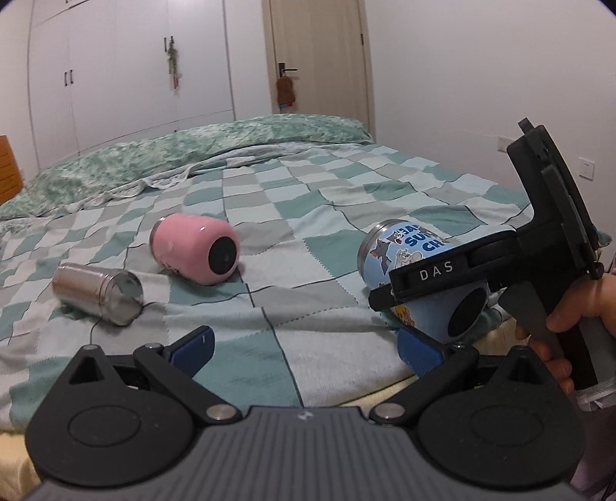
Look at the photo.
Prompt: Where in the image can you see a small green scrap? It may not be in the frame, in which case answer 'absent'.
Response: absent

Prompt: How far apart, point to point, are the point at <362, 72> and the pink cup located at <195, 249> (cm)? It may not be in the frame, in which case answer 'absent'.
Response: 246.8cm.

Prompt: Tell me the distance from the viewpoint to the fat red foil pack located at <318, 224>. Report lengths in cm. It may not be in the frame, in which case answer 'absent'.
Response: absent

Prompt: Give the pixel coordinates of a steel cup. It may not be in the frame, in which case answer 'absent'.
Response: <98, 287>

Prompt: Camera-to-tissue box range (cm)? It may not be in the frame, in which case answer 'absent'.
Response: absent

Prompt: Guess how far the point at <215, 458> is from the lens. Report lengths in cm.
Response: 4.6cm.

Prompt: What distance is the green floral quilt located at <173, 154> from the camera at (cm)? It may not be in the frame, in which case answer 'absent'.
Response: 94.0cm.

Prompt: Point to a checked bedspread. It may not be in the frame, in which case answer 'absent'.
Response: <308, 193>

